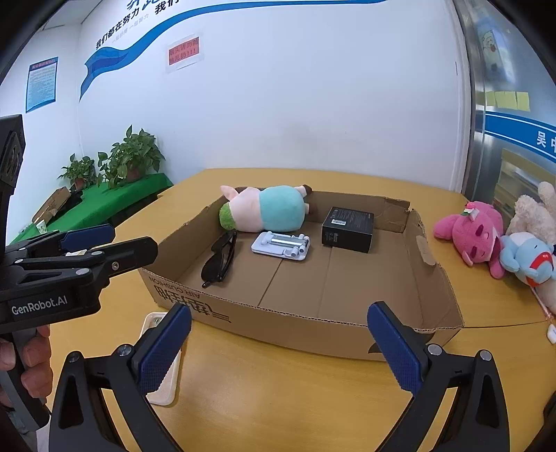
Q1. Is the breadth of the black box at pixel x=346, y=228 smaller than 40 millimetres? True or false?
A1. false

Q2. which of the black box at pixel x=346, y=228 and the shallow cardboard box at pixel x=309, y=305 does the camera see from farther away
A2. the black box

